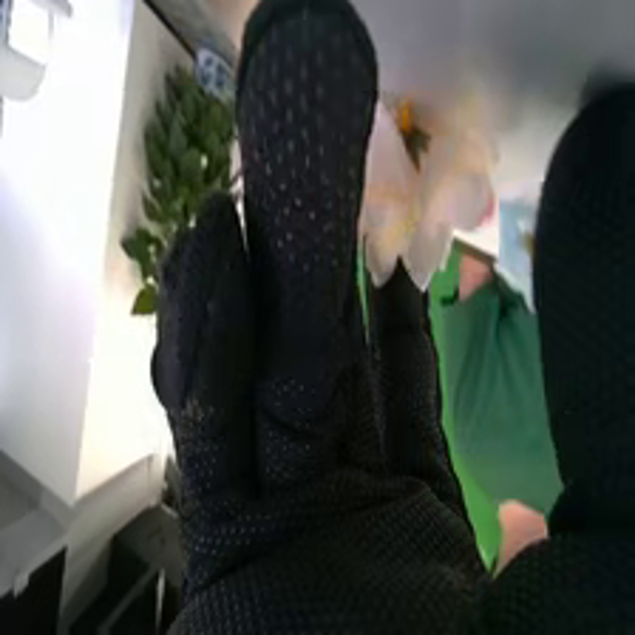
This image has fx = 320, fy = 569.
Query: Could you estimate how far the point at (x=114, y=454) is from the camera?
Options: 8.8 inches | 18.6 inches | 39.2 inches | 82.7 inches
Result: 82.7 inches
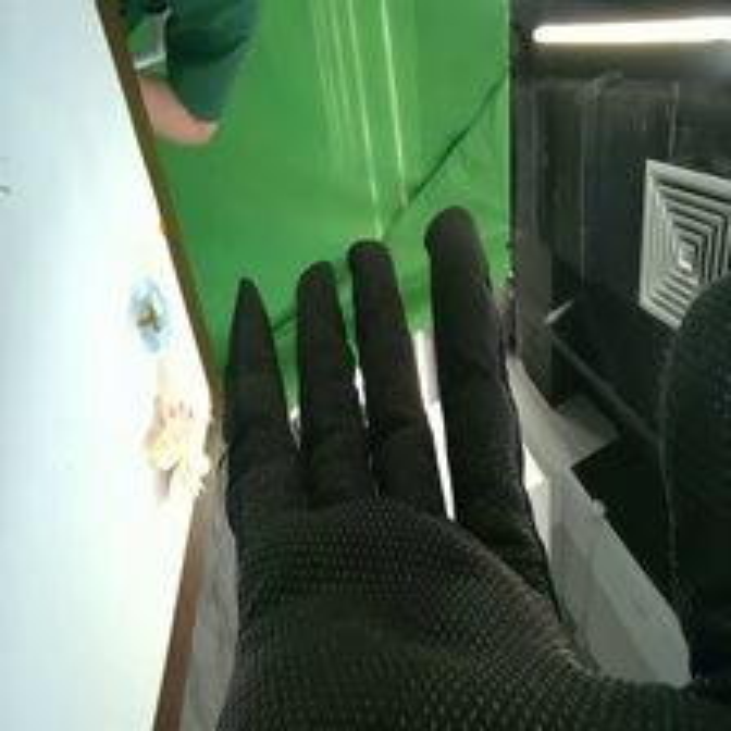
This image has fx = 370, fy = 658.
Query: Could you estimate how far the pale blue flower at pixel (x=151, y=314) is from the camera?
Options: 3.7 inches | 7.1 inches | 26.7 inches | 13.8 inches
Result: 13.8 inches
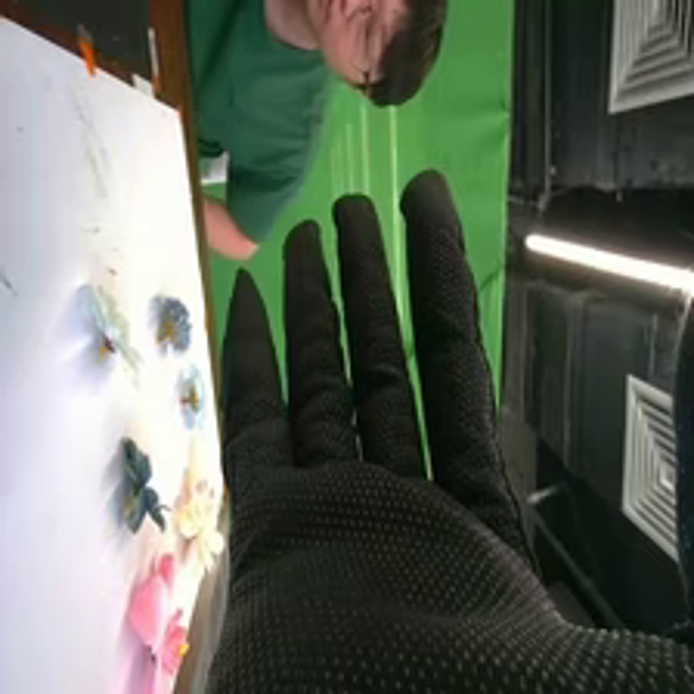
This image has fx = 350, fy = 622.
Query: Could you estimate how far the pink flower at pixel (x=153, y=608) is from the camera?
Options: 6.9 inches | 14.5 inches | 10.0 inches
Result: 10.0 inches
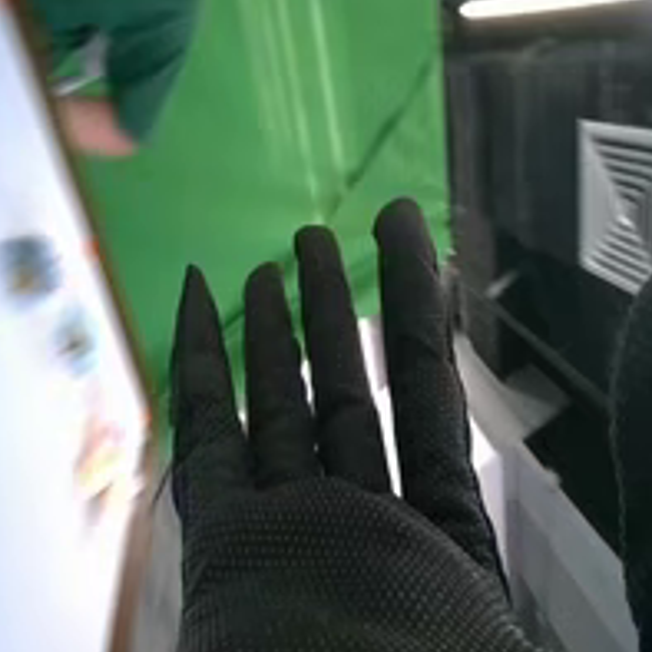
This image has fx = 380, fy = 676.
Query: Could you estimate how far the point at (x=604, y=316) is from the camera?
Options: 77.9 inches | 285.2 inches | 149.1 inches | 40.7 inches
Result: 77.9 inches
